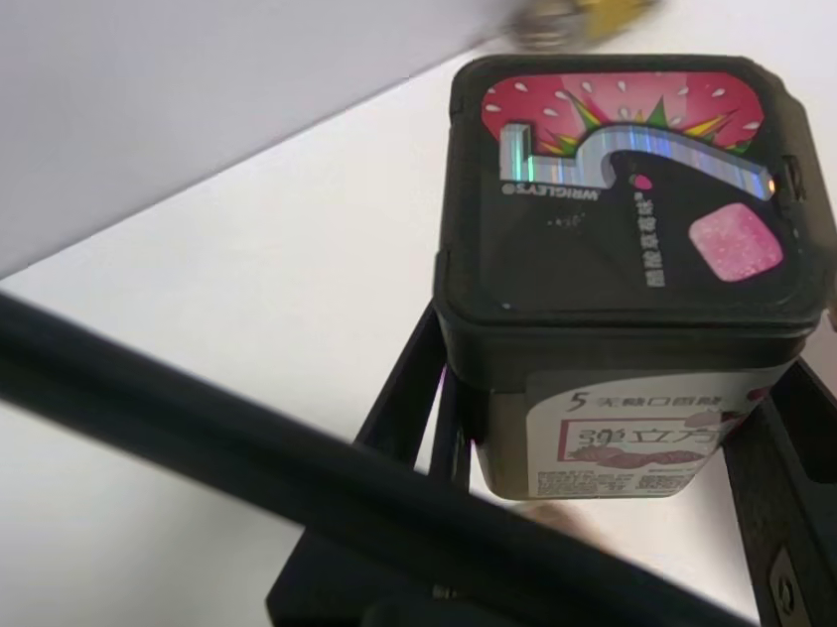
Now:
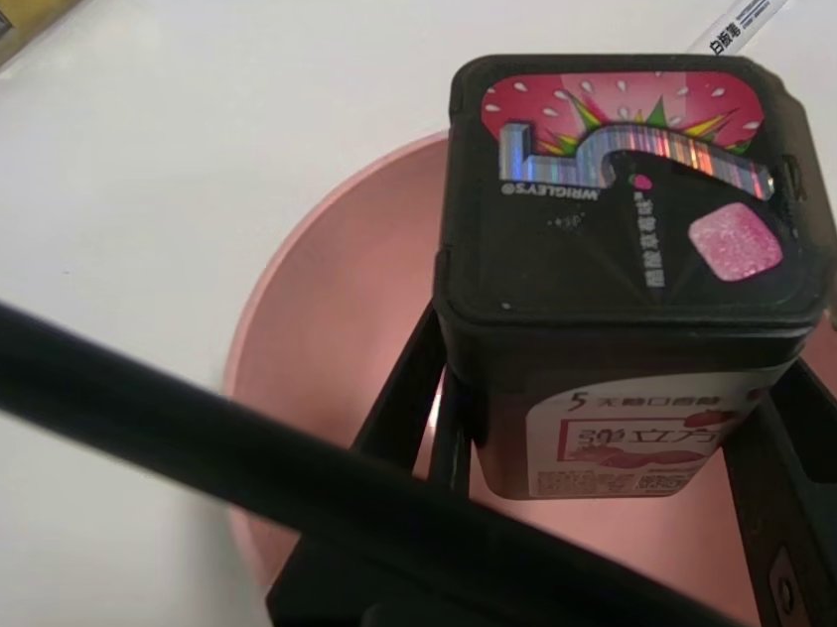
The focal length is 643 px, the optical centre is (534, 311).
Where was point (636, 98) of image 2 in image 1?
moved
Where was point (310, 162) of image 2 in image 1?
hidden
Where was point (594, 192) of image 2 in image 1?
moved
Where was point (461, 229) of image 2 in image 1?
on the gripper
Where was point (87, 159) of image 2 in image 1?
hidden
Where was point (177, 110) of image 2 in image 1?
hidden
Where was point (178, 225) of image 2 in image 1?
hidden
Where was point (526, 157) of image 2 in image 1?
moved
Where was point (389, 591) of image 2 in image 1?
on the gripper
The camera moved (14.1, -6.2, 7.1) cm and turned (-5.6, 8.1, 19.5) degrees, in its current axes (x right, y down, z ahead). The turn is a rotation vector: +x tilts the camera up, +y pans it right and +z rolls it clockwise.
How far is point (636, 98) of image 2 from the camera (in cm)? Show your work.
Match in image 1: it moved, so can't triangulate
Depth ~ 10.3 cm
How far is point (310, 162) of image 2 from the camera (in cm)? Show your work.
Match in image 1: hidden, so can't triangulate
Depth ~ 26.0 cm
